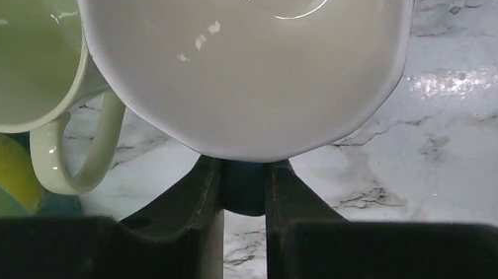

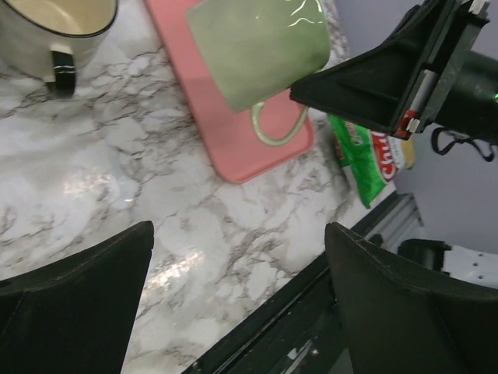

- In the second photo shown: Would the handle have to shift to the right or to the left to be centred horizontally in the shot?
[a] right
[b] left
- [a] right
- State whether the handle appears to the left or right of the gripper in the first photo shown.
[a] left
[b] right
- [a] left
